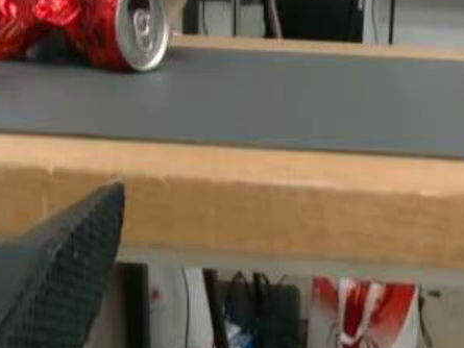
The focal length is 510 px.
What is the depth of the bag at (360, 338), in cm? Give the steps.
Physical size ~ 31.0 cm
Edge pixels: (307, 333), (416, 344)
Size in pixels = sqrt((416 - 307)**2 + (344 - 333)**2) = 110 px
Depth = focal length * physical size / size in pixels = 510 * 31.0 / 110 = 143.7 cm
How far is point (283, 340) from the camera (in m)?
1.45
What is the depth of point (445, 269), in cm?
17.7
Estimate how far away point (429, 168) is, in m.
0.19
